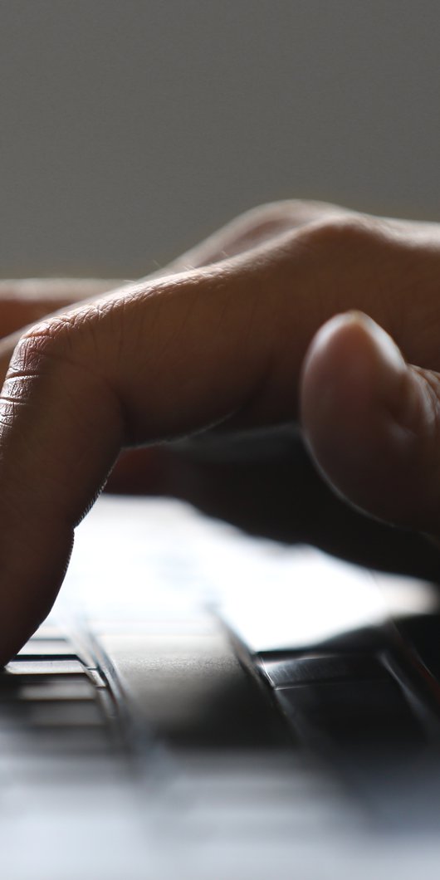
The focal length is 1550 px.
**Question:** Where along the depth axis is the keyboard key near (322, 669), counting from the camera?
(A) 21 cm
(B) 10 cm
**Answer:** (A)

